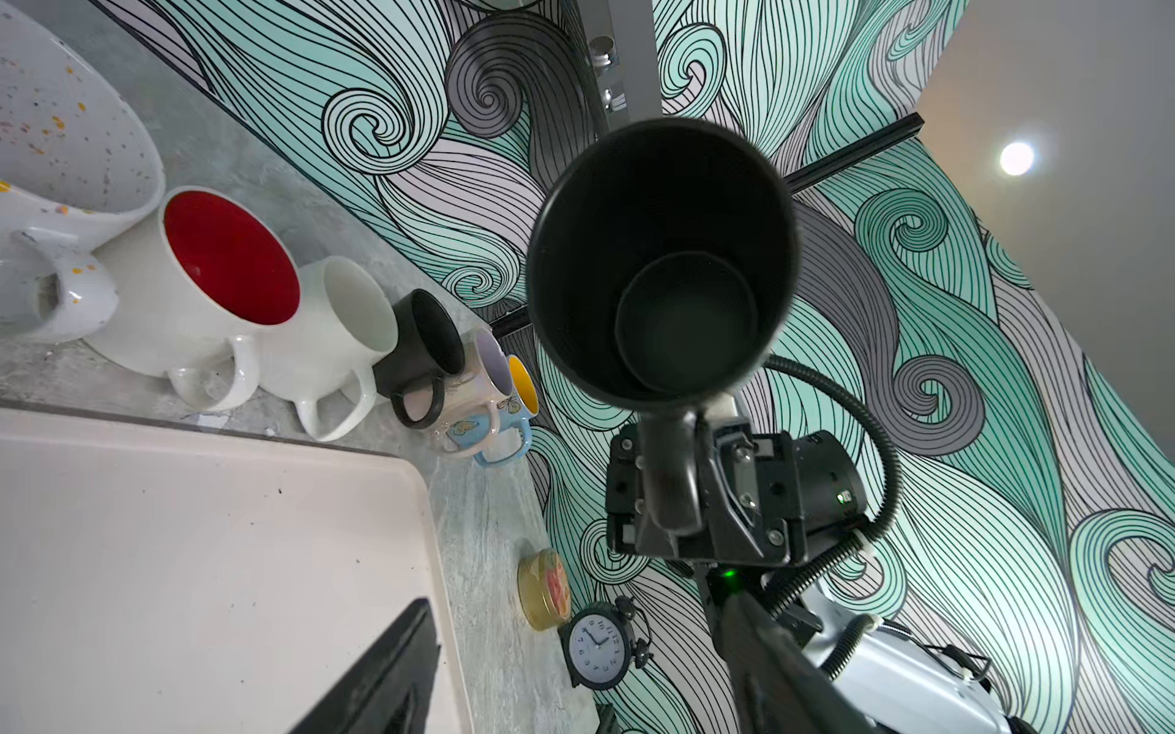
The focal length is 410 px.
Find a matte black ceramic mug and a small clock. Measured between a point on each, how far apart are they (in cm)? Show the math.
Matte black ceramic mug: pixel (426, 358), depth ~ 37.8 cm
Small clock: pixel (601, 648), depth ~ 62.3 cm
Difference in the image plane ~ 43.6 cm
Depth difference = 62.3 - 37.8 = 24.5 cm
Total distance = sqrt(difference in the image plane**2 + depth difference**2) = sqrt(43.6**2 + 24.5**2) = 50.0 cm
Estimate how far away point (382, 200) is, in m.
0.592
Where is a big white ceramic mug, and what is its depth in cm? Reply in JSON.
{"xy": [340, 332], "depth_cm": 30.2}
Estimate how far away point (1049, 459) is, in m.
0.652
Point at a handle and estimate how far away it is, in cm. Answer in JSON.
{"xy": [185, 378], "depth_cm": 25.3}
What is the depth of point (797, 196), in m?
0.864
